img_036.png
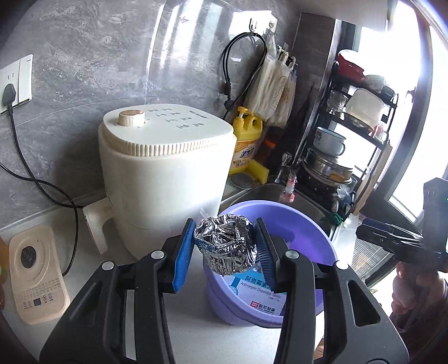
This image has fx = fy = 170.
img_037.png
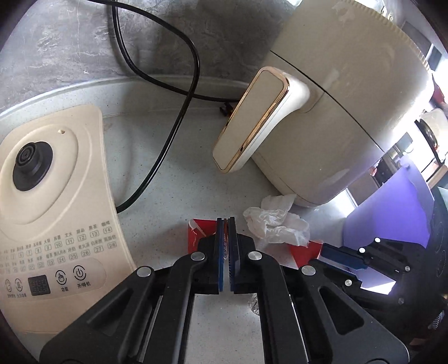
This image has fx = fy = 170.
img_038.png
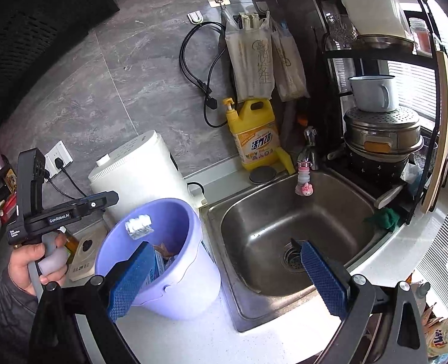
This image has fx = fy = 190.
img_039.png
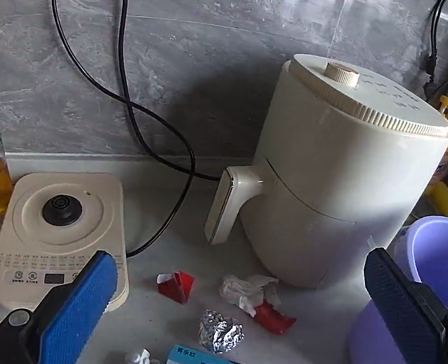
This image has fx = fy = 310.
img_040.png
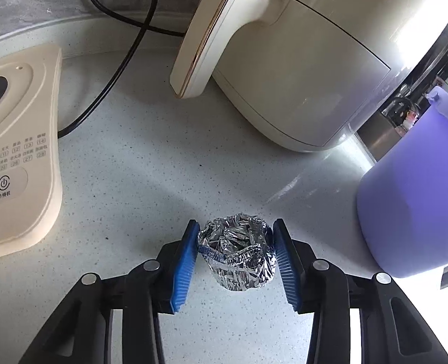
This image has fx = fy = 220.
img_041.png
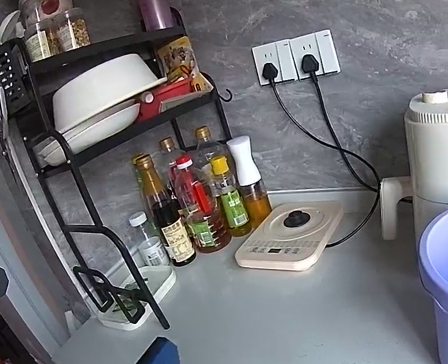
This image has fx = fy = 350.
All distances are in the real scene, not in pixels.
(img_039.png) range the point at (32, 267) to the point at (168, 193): 247 mm
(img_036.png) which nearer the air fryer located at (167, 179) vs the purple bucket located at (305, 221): The air fryer
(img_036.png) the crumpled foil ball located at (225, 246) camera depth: 105 mm
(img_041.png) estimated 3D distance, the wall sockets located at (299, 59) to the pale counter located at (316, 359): 542 mm
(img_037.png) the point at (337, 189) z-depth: 176 mm
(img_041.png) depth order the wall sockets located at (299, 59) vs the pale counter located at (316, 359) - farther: The wall sockets
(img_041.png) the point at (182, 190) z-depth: 752 mm
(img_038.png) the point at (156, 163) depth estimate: 365 mm
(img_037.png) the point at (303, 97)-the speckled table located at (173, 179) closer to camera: The point at (303, 97)
